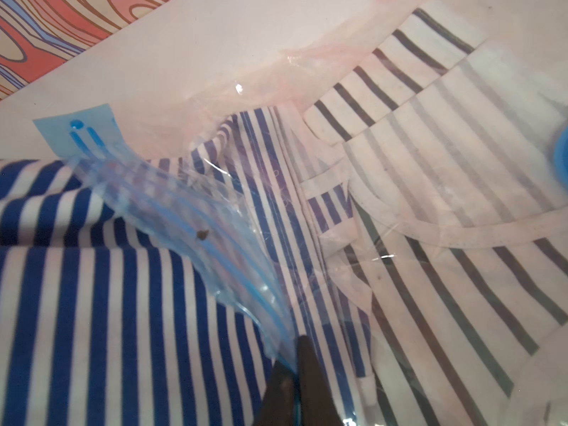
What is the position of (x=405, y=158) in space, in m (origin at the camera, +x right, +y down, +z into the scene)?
(0.082, -0.034, 0.156)

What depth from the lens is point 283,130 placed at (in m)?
0.186

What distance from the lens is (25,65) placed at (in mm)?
403

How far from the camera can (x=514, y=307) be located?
0.385ft

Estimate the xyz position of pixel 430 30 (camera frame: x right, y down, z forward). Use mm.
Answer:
(112, -129, 175)

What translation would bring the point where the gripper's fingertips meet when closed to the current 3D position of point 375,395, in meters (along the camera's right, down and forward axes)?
(0.044, 0.042, 0.032)

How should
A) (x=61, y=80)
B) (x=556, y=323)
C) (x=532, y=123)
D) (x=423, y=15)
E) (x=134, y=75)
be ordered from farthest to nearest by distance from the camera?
(x=61, y=80) > (x=134, y=75) > (x=423, y=15) > (x=532, y=123) > (x=556, y=323)

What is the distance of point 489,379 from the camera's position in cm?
11.4

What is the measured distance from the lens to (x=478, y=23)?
16.3 centimetres

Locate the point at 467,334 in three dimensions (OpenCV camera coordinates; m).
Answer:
(0.098, 0.060, 0.122)

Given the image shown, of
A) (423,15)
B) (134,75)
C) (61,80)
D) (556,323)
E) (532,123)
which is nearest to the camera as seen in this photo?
(556,323)

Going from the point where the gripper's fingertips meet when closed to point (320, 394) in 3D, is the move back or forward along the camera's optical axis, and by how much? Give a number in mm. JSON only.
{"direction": "back", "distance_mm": 30}

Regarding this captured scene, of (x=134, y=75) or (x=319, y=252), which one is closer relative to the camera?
(x=319, y=252)

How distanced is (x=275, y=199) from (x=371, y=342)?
0.101 m

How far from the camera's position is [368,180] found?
0.160 m

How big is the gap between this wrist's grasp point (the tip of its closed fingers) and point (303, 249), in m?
0.067

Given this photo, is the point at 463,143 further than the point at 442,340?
Yes

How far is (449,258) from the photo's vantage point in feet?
0.437

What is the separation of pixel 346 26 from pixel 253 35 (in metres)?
0.097

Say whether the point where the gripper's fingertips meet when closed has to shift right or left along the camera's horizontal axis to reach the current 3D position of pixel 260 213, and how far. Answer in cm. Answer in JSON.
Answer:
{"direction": "left", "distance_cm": 2.2}

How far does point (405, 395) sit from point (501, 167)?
134 mm

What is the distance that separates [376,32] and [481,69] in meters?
0.084

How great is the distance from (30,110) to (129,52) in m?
0.191

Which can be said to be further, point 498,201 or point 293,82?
point 293,82

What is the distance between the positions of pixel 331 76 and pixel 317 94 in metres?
0.019

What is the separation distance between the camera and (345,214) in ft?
0.511

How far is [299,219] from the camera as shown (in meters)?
0.161
